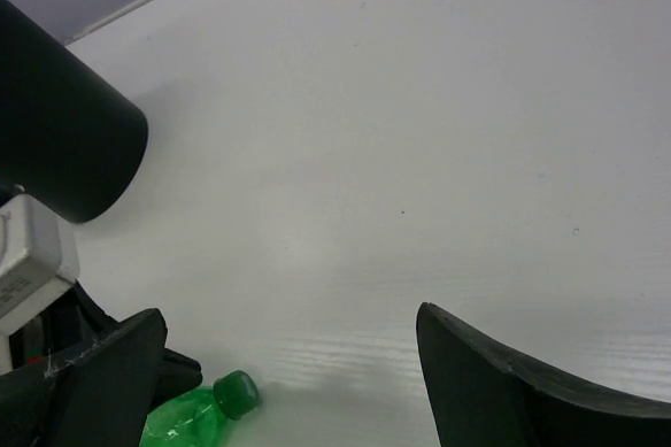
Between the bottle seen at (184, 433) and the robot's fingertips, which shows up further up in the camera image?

the robot's fingertips

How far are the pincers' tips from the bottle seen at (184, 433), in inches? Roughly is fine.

about 9 in

